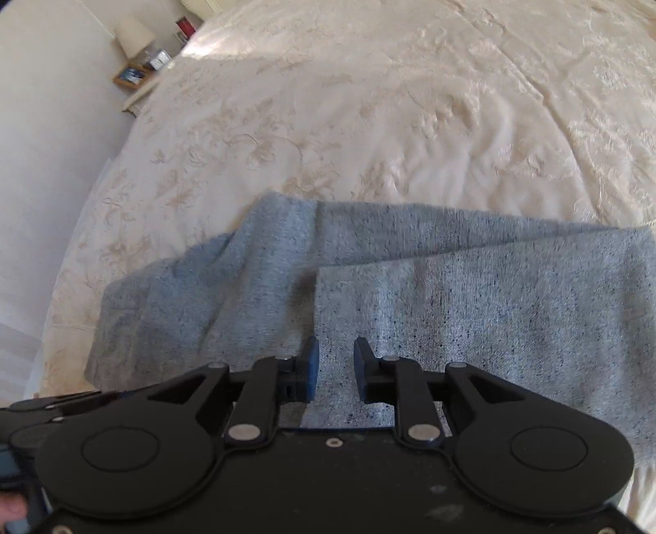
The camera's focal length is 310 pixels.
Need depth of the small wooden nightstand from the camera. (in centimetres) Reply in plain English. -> Measured from the camera, the small wooden nightstand is 123.6 cm away.
